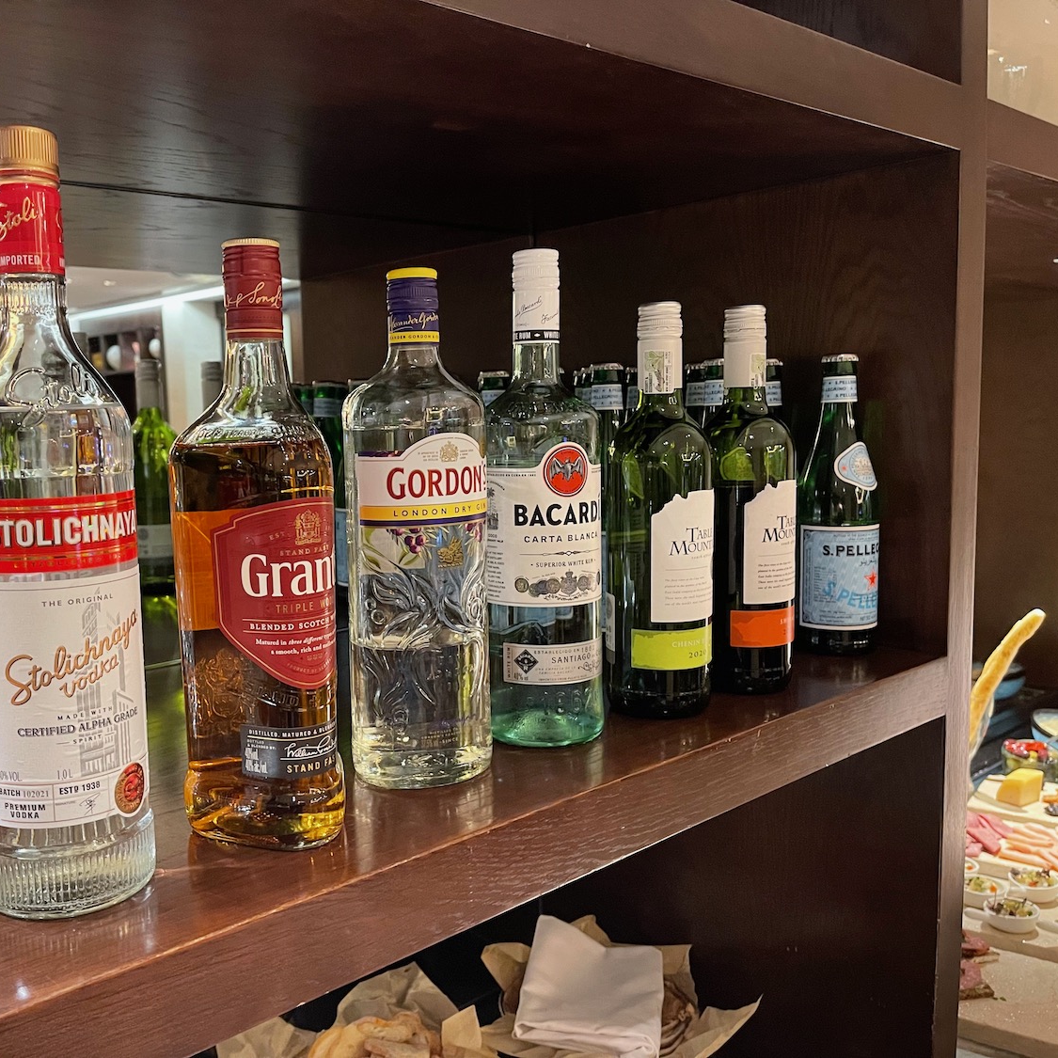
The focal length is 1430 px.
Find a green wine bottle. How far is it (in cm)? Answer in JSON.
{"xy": [658, 536], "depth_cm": 90.7}
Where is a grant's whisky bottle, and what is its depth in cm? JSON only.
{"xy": [260, 586], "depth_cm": 71.0}
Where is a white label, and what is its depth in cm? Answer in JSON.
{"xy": [63, 697], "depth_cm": 64.3}
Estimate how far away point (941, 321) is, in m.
0.981
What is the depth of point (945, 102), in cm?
93.7
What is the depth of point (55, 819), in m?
0.650
